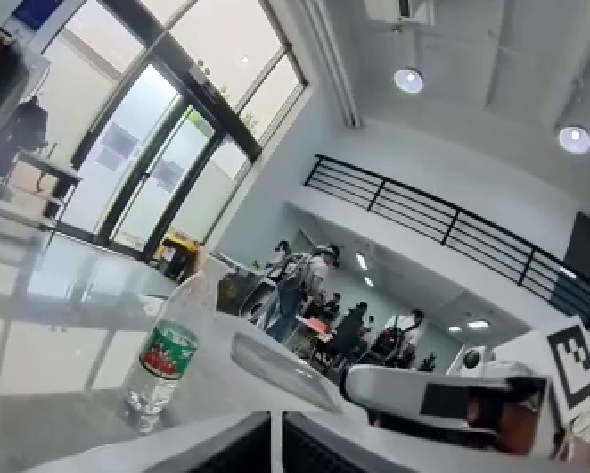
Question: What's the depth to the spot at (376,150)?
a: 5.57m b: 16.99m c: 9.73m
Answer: a

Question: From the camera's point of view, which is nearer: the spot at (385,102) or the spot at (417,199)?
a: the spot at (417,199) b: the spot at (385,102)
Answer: a

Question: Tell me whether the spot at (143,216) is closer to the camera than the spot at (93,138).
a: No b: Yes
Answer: a

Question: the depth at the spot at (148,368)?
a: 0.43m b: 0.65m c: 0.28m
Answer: c

